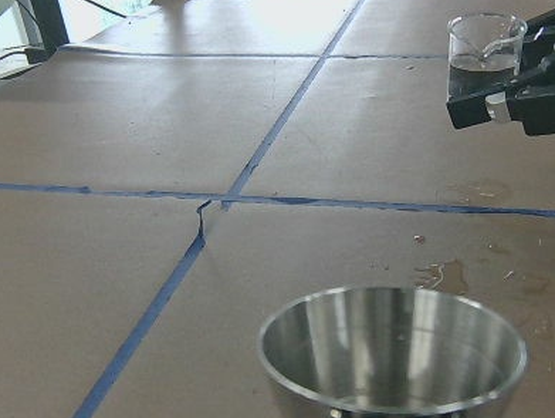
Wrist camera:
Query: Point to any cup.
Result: column 484, row 51
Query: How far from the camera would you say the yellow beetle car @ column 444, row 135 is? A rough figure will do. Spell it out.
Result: not in this picture
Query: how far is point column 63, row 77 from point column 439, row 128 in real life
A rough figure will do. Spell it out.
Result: five hundred seventeen millimetres
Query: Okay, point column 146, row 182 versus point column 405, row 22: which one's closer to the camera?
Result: point column 146, row 182
